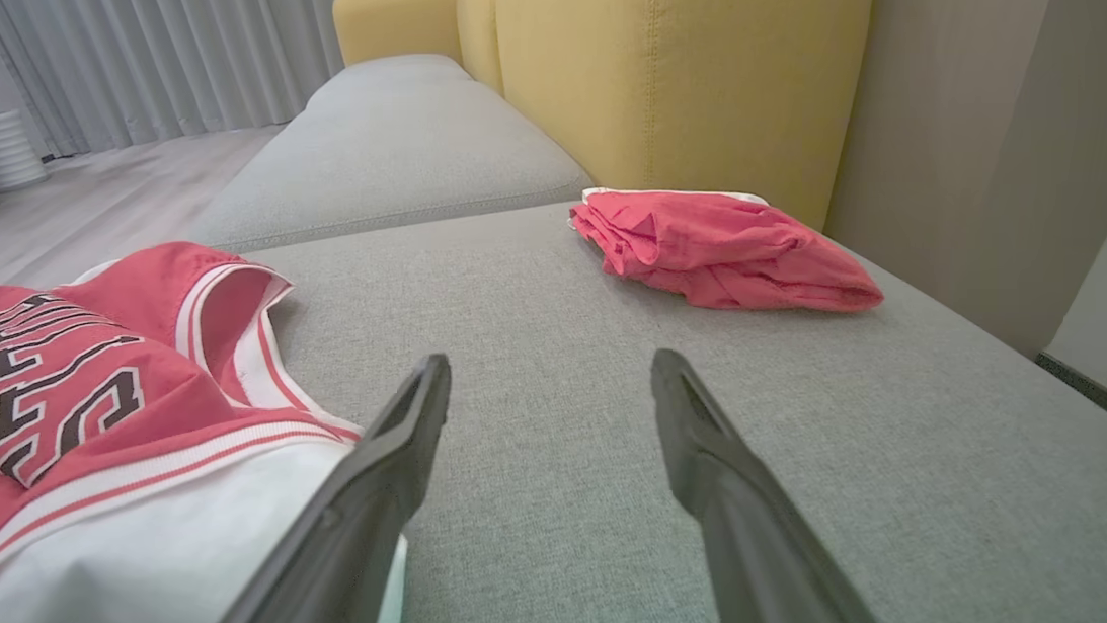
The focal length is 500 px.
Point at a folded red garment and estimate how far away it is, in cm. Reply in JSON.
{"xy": [719, 251], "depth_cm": 27.4}
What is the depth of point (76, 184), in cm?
241.3
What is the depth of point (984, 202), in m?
0.534
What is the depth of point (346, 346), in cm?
28.1
